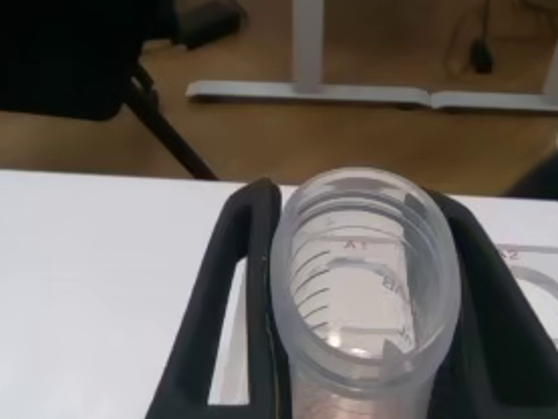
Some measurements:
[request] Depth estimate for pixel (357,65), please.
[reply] 1.76 m
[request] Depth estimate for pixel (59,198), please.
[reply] 0.28 m
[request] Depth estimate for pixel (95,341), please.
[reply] 0.23 m
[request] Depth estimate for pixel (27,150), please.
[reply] 1.50 m
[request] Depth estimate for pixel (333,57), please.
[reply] 1.78 m
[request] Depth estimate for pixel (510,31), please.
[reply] 1.88 m
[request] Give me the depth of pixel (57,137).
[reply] 1.53 m
